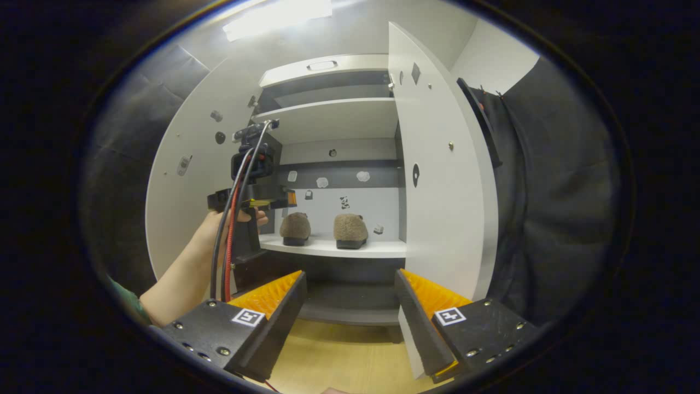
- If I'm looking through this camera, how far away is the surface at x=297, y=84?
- About 0.490 metres
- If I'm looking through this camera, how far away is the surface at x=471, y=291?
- About 0.088 metres
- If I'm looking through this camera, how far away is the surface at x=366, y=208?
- About 0.639 metres
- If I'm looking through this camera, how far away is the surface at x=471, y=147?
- About 0.103 metres
